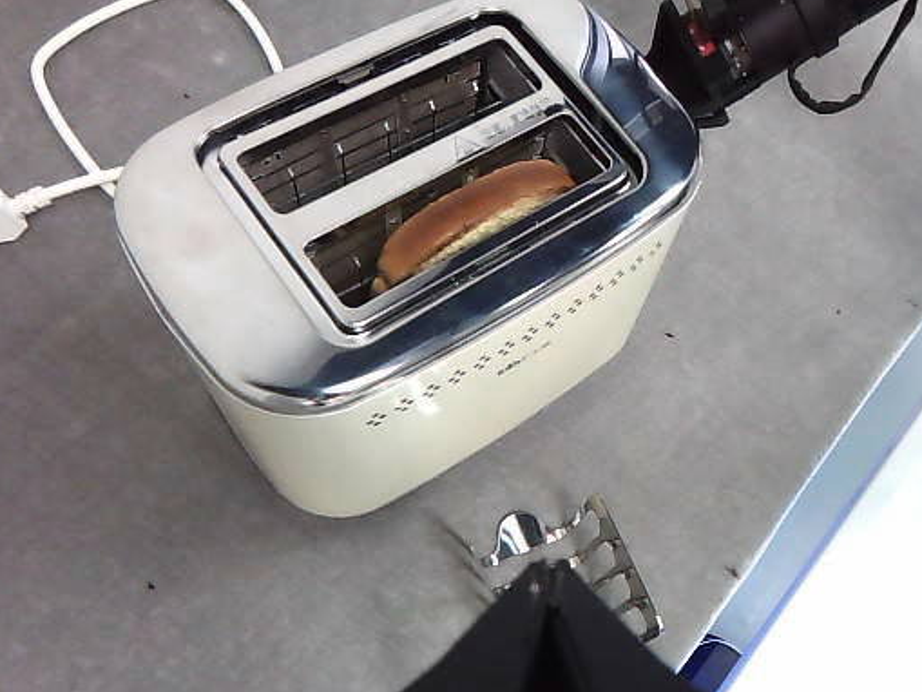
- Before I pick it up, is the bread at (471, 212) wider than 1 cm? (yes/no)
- yes
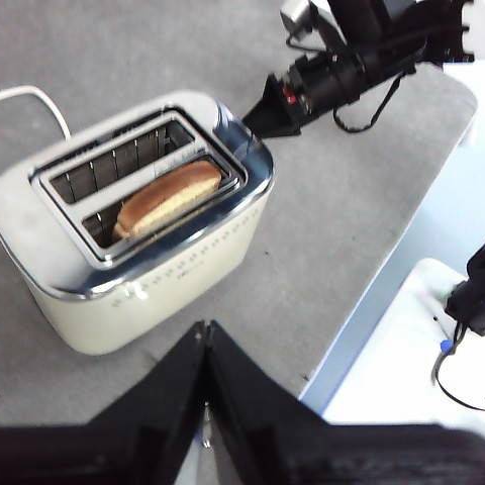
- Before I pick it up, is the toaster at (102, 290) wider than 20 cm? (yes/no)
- yes
